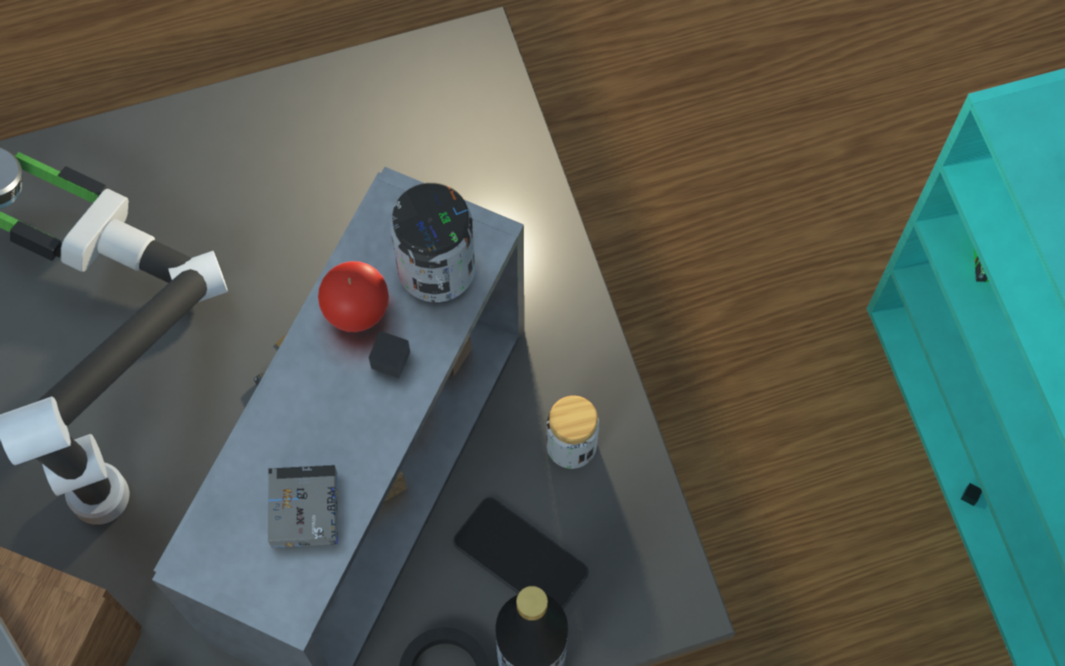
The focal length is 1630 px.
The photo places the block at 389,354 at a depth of 167cm.
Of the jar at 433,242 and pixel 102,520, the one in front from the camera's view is the jar at 433,242.
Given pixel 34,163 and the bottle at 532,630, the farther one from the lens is pixel 34,163.
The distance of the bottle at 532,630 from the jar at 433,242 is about 40cm.
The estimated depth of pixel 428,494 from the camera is 193cm.
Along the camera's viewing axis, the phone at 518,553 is 191cm out.
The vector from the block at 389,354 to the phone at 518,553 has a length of 36cm.
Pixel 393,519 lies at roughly 192cm from the camera.
